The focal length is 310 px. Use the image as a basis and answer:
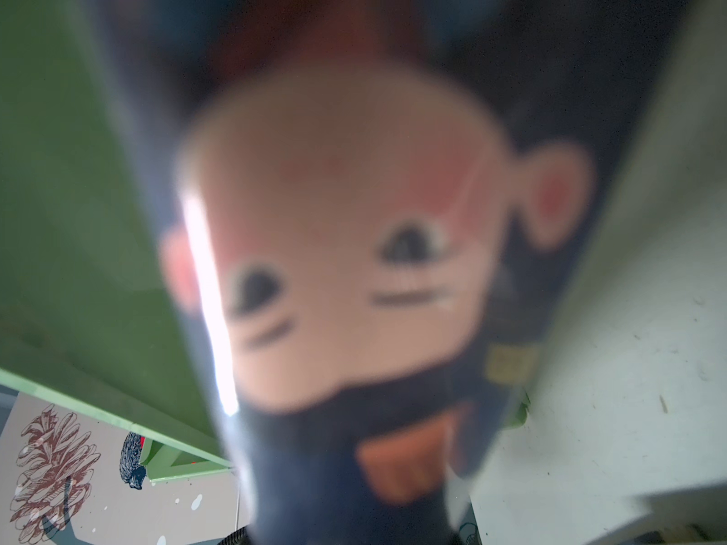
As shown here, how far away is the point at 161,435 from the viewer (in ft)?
0.549

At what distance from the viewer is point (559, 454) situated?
25.6 cm

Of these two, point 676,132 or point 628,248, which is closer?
point 676,132

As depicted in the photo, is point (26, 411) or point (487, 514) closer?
point (487, 514)

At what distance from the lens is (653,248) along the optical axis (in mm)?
155

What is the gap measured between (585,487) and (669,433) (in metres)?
0.097

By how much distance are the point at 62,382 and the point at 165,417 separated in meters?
0.072

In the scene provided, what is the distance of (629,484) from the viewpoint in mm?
191

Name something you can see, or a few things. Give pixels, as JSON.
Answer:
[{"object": "blurred cover", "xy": [340, 259]}]

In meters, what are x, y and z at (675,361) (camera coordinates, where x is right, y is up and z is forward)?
(0.147, -0.039, 0.153)

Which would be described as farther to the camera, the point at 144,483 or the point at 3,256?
the point at 144,483

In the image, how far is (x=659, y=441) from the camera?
167 mm

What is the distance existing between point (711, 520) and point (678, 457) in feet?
0.077

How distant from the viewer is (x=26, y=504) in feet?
1.869

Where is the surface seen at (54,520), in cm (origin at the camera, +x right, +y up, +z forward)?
(-58.4, -43.8, 55.8)

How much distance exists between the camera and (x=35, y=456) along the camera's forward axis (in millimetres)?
611

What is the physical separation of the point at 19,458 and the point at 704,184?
3.464 feet

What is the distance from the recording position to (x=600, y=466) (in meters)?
0.211
